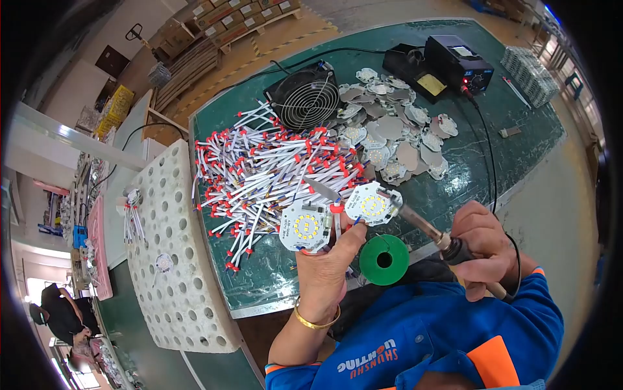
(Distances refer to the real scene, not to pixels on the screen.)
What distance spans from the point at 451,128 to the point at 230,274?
0.543m

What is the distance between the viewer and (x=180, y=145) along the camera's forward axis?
0.449 meters

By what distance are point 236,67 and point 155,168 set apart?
1737 millimetres

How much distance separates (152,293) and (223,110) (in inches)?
21.79

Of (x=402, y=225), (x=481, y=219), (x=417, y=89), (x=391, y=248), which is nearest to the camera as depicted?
(x=481, y=219)

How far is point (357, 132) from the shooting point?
33.5cm

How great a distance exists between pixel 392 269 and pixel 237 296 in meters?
0.305

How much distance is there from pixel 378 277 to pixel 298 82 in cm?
31.4

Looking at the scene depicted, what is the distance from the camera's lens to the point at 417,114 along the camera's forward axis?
1.045 ft

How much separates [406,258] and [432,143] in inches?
8.87

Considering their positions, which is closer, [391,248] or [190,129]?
[391,248]

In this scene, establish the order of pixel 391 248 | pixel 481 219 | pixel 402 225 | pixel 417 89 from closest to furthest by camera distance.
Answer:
1. pixel 481 219
2. pixel 391 248
3. pixel 402 225
4. pixel 417 89

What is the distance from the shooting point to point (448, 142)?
1.008 ft

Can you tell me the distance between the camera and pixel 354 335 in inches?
10.47

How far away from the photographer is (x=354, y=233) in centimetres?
18.3

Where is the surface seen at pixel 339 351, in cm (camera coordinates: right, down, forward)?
(5.1, 23.9, 24.0)

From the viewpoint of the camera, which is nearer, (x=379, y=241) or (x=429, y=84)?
(x=379, y=241)

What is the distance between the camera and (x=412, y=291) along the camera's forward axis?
324 mm

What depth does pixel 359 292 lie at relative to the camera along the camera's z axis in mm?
386

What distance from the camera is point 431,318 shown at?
0.649 feet

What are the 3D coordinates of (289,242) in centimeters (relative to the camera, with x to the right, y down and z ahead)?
(-1.7, 4.0, 18.1)

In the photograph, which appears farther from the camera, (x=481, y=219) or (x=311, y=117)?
(x=311, y=117)

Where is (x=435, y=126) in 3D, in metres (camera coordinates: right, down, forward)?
(0.249, -0.140, 0.312)
